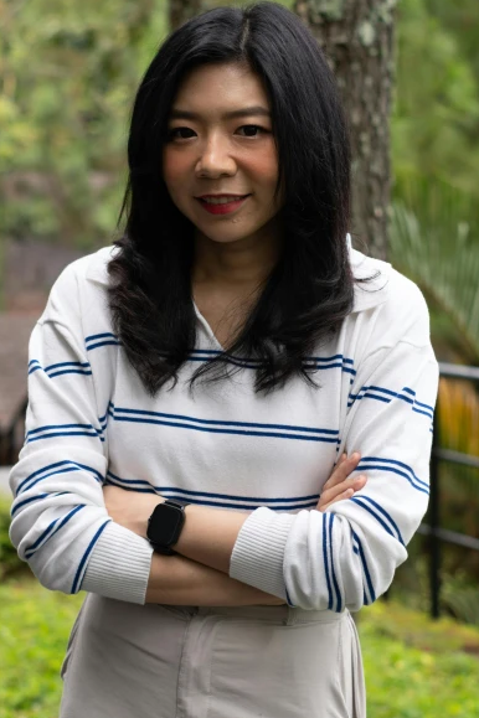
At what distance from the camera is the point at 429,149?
584 inches

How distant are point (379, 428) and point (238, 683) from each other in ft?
1.32

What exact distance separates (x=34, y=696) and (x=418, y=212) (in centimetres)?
353

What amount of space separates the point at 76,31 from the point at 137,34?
4472 millimetres

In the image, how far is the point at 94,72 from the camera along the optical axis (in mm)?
14106

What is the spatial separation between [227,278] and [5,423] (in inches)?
668

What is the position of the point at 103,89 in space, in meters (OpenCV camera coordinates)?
(-1.55, -3.07, 14.66)

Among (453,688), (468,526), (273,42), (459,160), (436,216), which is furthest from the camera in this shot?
(459,160)

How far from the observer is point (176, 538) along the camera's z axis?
174cm

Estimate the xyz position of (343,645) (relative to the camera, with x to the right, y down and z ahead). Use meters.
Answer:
(0.15, 0.42, 1.86)

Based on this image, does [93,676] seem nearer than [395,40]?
Yes

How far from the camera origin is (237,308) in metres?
1.88

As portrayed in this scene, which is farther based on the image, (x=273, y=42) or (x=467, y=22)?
(x=467, y=22)

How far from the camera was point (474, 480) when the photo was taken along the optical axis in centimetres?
722

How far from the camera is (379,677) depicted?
4.73 meters

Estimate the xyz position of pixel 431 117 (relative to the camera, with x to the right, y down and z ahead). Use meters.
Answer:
(2.19, -2.76, 14.56)

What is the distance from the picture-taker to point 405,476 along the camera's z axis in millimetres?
1737

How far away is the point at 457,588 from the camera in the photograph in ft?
24.0

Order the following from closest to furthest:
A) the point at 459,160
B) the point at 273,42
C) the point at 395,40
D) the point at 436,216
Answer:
the point at 273,42
the point at 395,40
the point at 436,216
the point at 459,160

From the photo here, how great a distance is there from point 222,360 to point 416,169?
43.1ft

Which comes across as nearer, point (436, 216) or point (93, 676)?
point (93, 676)

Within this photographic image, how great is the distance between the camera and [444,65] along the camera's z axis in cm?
1436

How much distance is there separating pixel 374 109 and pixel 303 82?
2099mm
